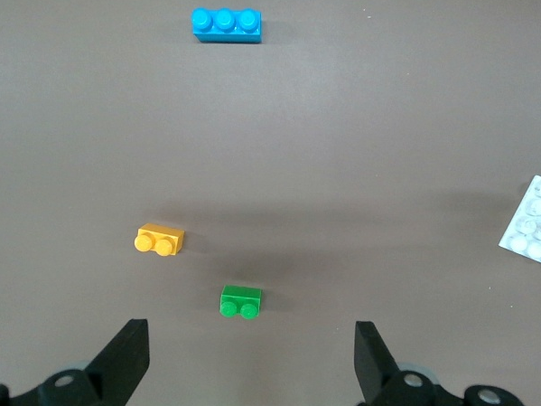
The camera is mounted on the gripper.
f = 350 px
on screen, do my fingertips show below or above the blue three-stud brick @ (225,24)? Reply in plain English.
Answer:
The fingertips appear below the blue three-stud brick @ (225,24) in the image.
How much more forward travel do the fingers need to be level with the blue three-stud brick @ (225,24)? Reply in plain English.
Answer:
Measured along the approach axis, the fingertips are short of the blue three-stud brick @ (225,24) by 0.324 m.
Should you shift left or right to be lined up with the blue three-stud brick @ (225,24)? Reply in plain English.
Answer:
To center on the blue three-stud brick @ (225,24), the arm must translate left.
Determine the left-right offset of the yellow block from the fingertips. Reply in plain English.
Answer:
Compared with the fingertips, the yellow block sits off to the side by 0.159 m to the left.
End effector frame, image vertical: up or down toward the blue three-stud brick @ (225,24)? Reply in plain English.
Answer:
To point straight at the blue three-stud brick @ (225,24), the robot's hand shifts in its camera picture up.
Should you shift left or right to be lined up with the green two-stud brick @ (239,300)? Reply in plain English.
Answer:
To line up with the green two-stud brick @ (239,300), the gripper must shift left.
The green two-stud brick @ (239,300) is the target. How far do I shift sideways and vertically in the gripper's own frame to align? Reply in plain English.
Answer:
In the gripper's own frame, pointing the fingers straight at the green two-stud brick @ (239,300) calls for a shift of 0.047 m to the left and 0.135 m down.
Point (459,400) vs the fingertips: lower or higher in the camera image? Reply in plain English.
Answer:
Point (459,400) is lower in the camera image.
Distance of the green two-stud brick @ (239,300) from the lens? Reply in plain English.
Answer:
The green two-stud brick @ (239,300) has a depth from the camera of 0.551 m.
